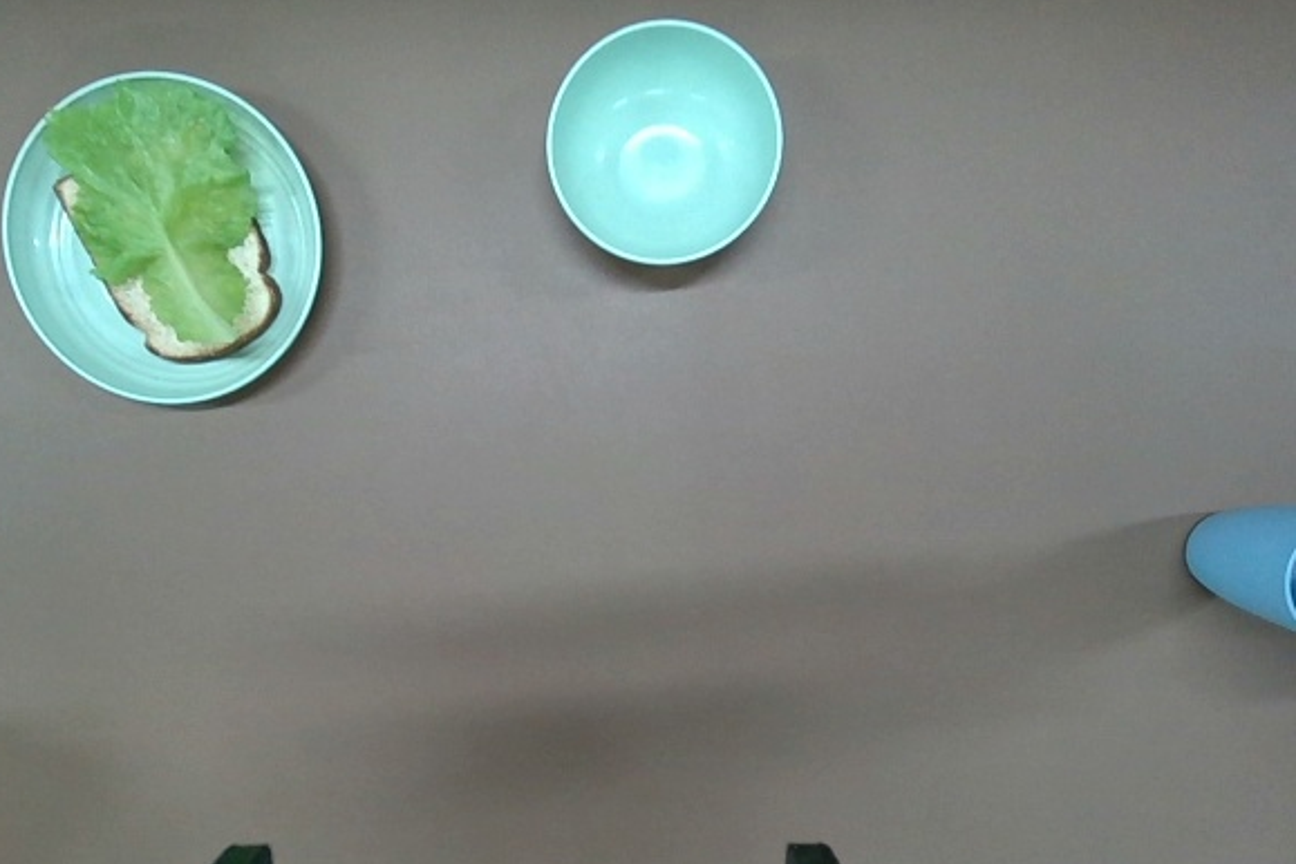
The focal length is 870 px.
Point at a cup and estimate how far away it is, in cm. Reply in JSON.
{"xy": [1243, 547], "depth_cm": 52.1}
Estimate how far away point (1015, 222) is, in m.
0.545
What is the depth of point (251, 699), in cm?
59.6
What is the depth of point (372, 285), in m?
0.555
